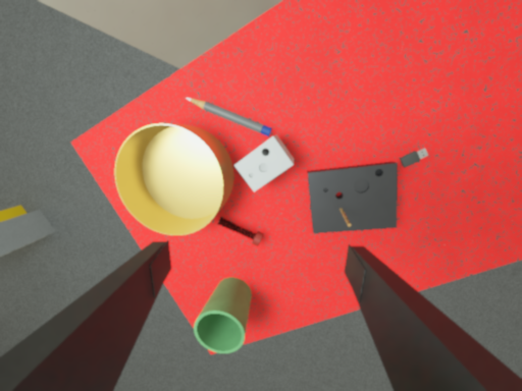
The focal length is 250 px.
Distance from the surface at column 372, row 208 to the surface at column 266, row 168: 0.176 metres
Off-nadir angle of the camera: 18°
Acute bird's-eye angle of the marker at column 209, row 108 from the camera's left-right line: 21°
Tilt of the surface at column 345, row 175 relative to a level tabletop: 0°
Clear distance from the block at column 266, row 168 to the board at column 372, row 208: 0.028 metres
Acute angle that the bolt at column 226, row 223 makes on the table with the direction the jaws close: 23°
